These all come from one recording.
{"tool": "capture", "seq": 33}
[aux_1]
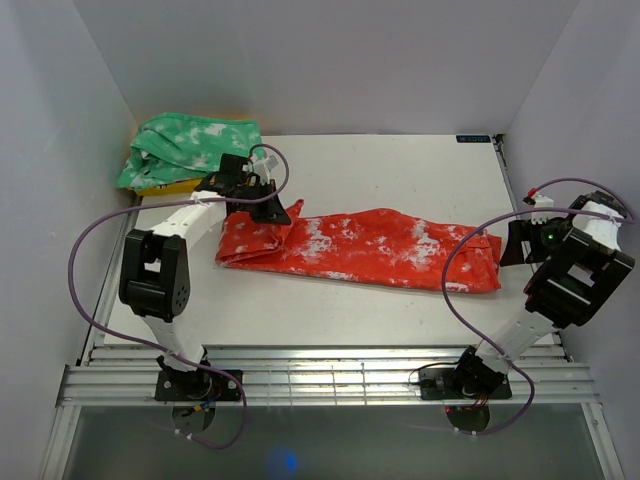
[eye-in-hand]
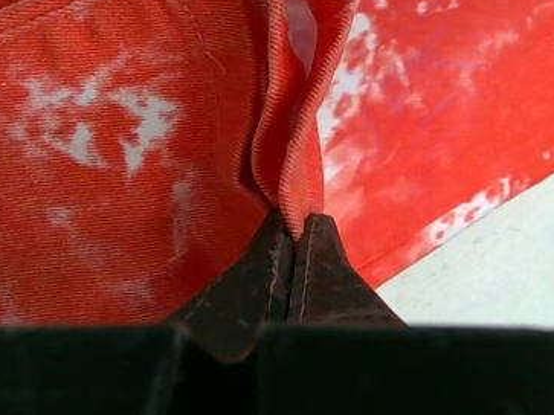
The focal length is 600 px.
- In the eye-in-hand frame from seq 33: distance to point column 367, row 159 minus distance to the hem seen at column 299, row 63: 4.9 in.
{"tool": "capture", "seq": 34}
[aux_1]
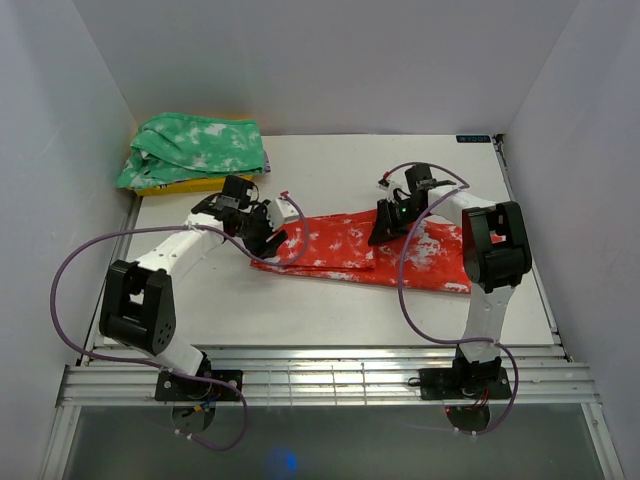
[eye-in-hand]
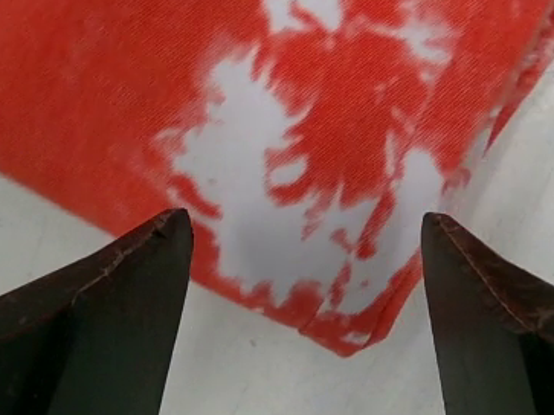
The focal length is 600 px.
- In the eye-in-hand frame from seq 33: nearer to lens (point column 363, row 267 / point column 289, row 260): Point column 289, row 260.
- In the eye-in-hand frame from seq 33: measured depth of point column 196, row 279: 8.2 in.
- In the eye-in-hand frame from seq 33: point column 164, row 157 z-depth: 7.9 in.
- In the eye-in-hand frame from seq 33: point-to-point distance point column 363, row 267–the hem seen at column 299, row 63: 5.9 in.
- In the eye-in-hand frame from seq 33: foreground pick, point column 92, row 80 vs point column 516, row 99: Point column 92, row 80.
